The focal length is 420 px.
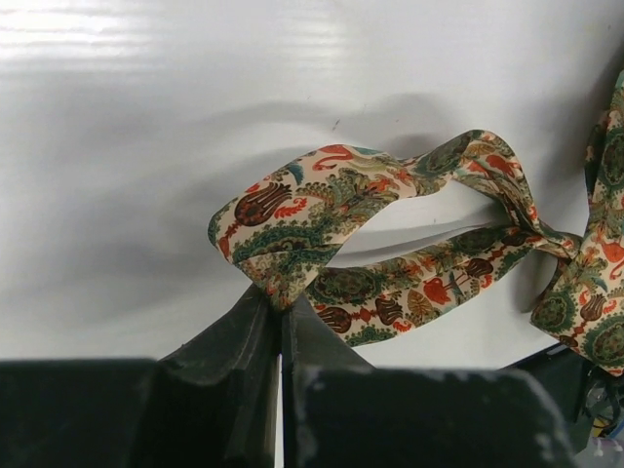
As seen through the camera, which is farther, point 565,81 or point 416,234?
point 565,81

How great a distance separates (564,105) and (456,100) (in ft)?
0.324

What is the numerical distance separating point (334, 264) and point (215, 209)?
2.80 inches

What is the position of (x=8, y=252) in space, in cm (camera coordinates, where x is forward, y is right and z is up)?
(14.5, -10.8, -0.6)

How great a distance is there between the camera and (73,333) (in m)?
0.164

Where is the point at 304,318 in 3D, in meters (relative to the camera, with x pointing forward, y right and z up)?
(0.103, -0.002, -0.021)

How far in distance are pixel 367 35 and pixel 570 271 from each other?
19.4 centimetres

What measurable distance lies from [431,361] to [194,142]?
21.4 cm

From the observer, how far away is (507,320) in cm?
32.1

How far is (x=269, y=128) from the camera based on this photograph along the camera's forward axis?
0.599ft

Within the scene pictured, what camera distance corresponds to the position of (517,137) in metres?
0.266

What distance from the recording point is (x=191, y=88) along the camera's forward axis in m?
0.162

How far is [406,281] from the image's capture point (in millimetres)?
207

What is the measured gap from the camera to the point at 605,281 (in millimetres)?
266

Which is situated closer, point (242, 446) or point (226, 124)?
point (242, 446)

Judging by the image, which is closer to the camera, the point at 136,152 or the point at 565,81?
the point at 136,152

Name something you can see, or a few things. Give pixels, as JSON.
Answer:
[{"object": "paisley tie", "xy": [305, 210]}]

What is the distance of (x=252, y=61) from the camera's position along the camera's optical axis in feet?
0.561
